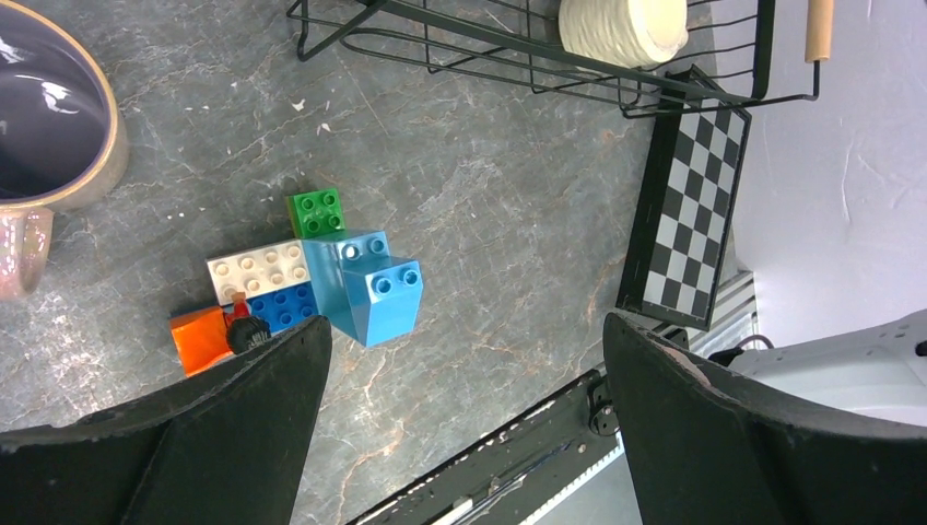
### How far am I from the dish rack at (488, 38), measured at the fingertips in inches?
8.1 in.

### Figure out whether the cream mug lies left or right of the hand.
Left.

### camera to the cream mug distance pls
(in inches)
11.3 in.

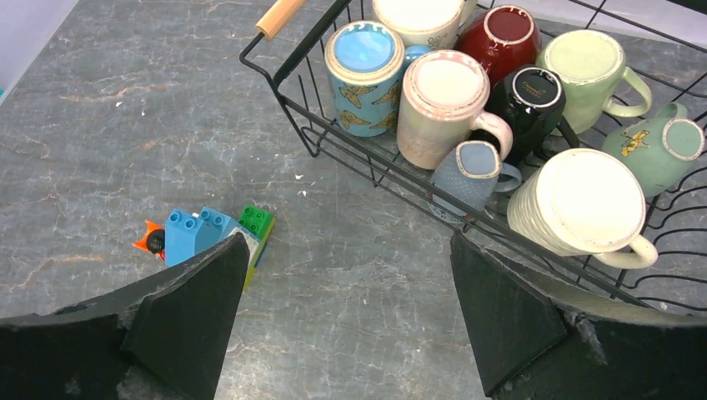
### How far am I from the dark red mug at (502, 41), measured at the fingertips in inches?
14.4 in.

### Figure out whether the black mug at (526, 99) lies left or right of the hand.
Right.

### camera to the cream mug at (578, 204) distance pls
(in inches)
12.9 in.

